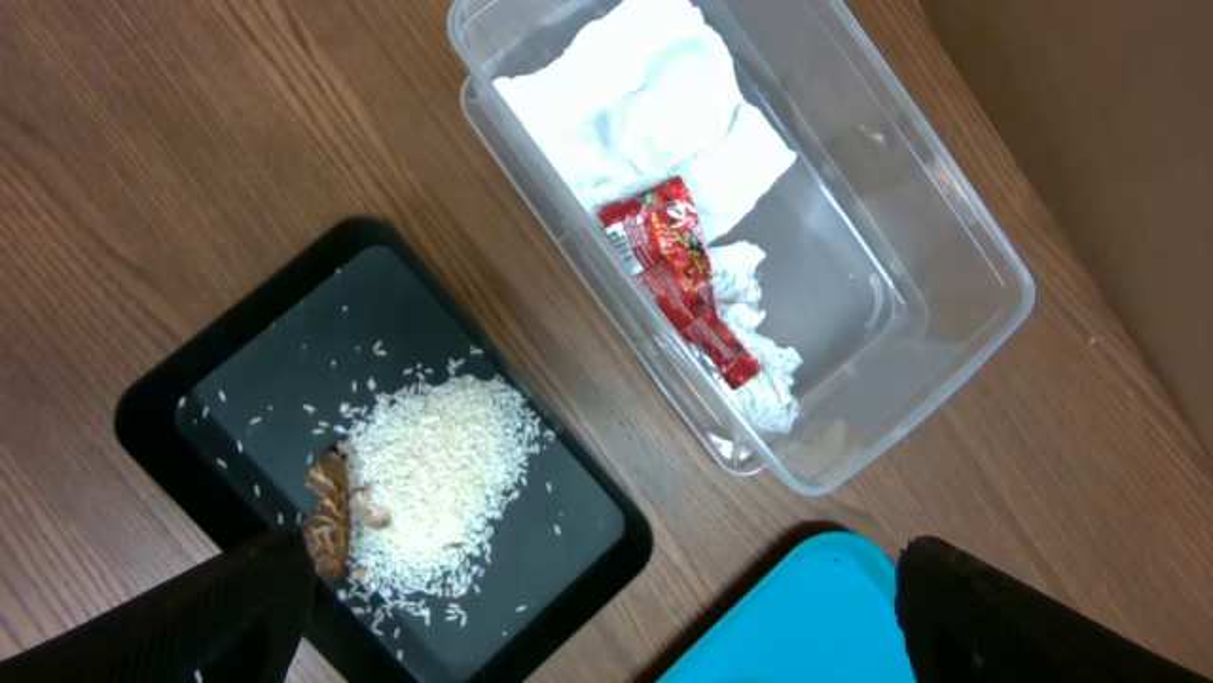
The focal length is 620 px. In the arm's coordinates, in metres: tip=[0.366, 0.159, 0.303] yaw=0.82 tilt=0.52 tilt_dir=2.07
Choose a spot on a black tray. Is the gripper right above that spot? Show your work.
Black tray: pixel (285, 353)
Spot straight below the gripper: (521, 413)
Error right in the image ≈ -0.144 m
Error up in the image ≈ 0.037 m
Image right, in the arm's axes = (cos(yaw), sin(yaw)) = (cos(0.82), sin(0.82)) = (0.682, 0.731)
Image up, in the arm's axes = (-sin(yaw), cos(yaw)) = (-0.731, 0.682)
Move = error right × image right + error up × image up = -0.144 × (0.682, 0.731) + 0.037 × (-0.731, 0.682) = (-0.125, -0.080) m
Goal = tip + move = (0.366, 0.159) + (-0.125, -0.080) = (0.241, 0.079) m
Length of the move = √((-0.125)² + (-0.080)²) = 0.148 m
Lined up (within 0.02 m)? 0.148 ≥ 0.02, so no
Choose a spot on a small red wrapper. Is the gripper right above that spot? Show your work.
Small red wrapper: pixel (651, 224)
Spot straight below the gripper: (521, 413)
Error right in the image ≈ 0.076 m
Error up in the image ≈ 0.118 m
Image right, in the arm's axes = (cos(yaw), sin(yaw)) = (cos(0.82), sin(0.82)) = (0.682, 0.731)
Image up, in the arm's axes = (-sin(yaw), cos(yaw)) = (-0.731, 0.682)
Move = error right × image right + error up × image up = 0.076 × (0.682, 0.731) + 0.118 × (-0.731, 0.682) = (-0.034, 0.136) m
Goal = tip + move = (0.366, 0.159) + (-0.034, 0.136) = (0.332, 0.295) m
Length of the move = √((-0.034)² + 0.136²) = 0.140 m
Lined up (within 0.02 m)? 0.140 ≥ 0.02, so no
